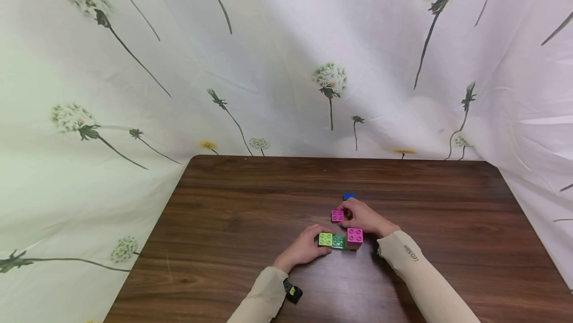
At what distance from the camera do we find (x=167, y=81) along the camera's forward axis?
18.88 inches

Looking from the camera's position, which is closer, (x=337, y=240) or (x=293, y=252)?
(x=293, y=252)

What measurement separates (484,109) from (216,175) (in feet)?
2.466

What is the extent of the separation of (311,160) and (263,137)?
0.174m

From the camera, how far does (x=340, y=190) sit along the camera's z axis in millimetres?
638

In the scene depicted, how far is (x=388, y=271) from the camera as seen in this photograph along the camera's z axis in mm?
502

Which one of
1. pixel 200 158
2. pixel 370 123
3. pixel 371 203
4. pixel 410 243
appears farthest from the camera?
pixel 200 158

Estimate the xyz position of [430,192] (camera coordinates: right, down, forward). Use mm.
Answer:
(380, 96, 612)

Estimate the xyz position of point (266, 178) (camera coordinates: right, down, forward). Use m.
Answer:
(-0.098, 0.061, 0.688)

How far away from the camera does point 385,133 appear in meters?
0.534

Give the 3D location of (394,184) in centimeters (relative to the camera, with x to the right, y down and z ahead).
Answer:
(28.8, 7.5, 63.7)

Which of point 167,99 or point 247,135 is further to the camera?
point 247,135

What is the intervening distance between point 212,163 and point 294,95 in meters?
0.419

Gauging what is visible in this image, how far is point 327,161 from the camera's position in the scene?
699 mm

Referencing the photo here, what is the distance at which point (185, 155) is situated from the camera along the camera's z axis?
27.79 inches

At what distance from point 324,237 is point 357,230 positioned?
91 mm

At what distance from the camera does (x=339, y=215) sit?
1.863 ft

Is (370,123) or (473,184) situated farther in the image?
(473,184)

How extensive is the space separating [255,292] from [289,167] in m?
0.396

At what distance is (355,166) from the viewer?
2.244ft

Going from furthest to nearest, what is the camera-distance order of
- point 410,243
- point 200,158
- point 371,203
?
point 200,158, point 371,203, point 410,243

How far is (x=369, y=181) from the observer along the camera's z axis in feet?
2.128

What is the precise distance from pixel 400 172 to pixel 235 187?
517 mm
